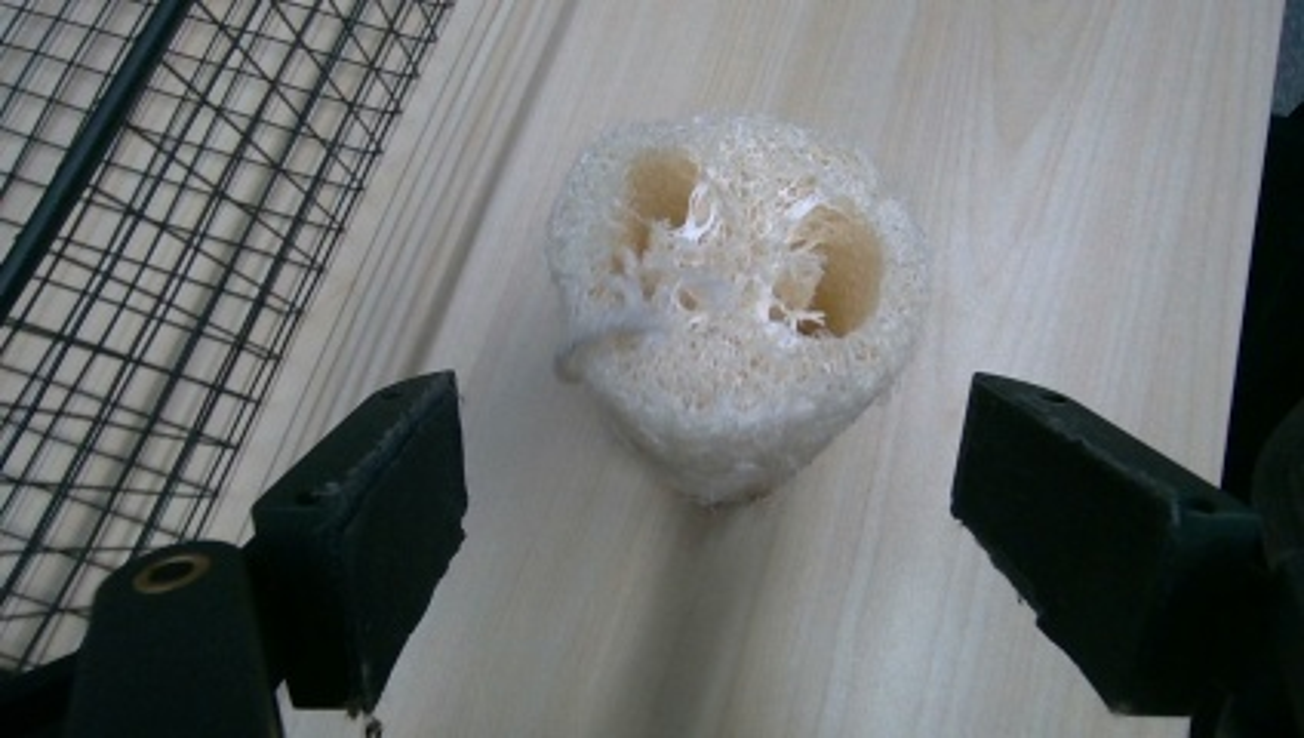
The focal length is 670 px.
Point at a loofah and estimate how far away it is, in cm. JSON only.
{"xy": [739, 293], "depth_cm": 10.1}
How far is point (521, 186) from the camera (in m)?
0.194
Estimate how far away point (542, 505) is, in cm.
17.3
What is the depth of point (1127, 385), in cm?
17.7
